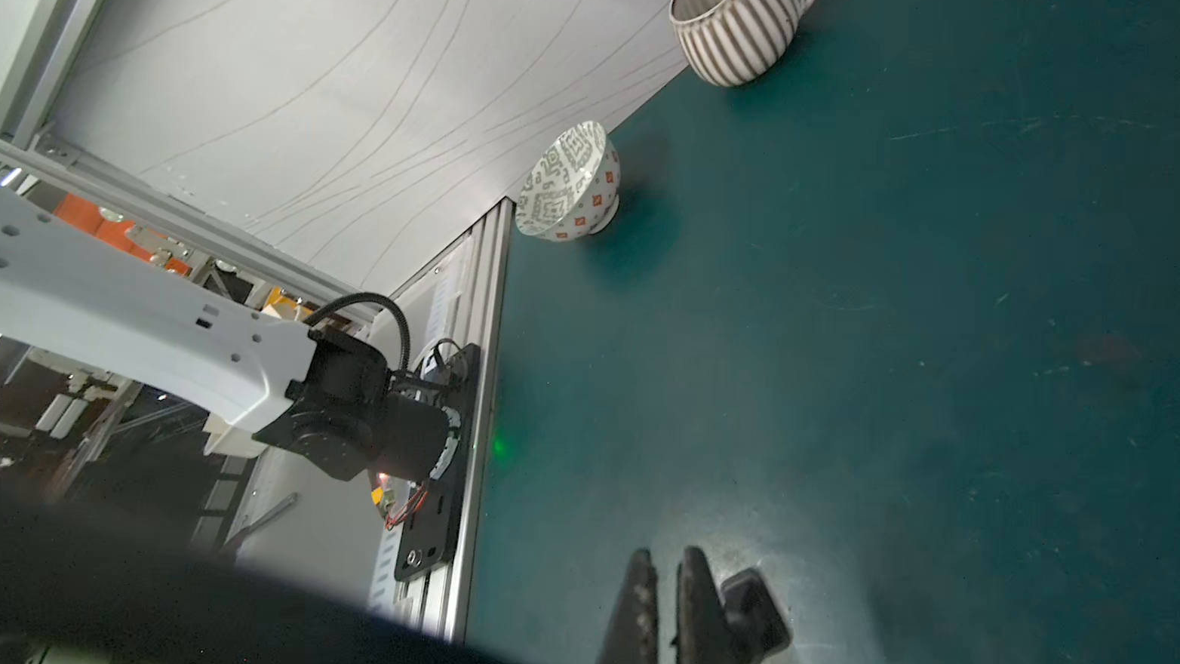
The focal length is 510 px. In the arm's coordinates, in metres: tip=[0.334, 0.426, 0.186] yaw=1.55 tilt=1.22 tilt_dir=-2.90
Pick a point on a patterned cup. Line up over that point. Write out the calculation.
Patterned cup: at (735, 9)
Where the gripper would land: (908, 663)
Gap right in the image ≈ -0.001 m
Gap up in the image ≈ 0.396 m
Image right, in the arm's axes = (cos(yaw), sin(yaw)) = (cos(1.55), sin(1.55)) = (0.021, 1.000)
Image up, in the arm's axes = (-sin(yaw), cos(yaw)) = (-1.000, 0.021)
Move = gap right × image right + gap up × image up = -0.001 × (0.021, 1.000) + 0.396 × (-1.000, 0.021) = (-0.396, 0.007) m
New position = tip + move = (0.334, 0.426) + (-0.396, 0.007) = (-0.062, 0.433) m
Distance to move = √((-0.396)² + 0.007²) = 0.396 m
Lined up before the move (within 0.02 m)? 0.396 ≥ 0.02, so no
